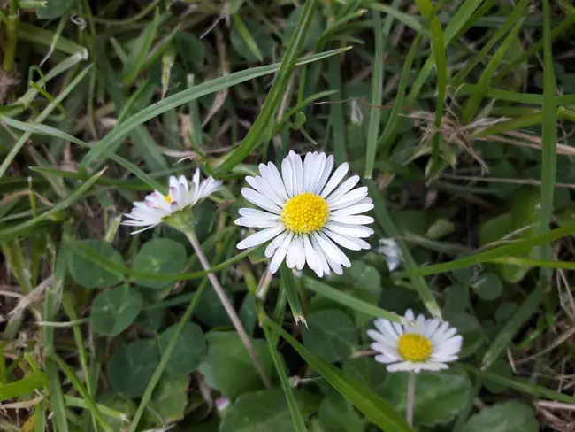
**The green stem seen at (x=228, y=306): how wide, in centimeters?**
0.1 cm

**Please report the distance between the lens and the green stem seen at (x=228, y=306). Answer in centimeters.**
15.1 cm

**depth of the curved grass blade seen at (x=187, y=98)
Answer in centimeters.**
14.8 cm

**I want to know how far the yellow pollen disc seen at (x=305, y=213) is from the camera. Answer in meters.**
0.143 m

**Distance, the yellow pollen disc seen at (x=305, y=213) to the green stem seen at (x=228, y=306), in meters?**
0.023 m

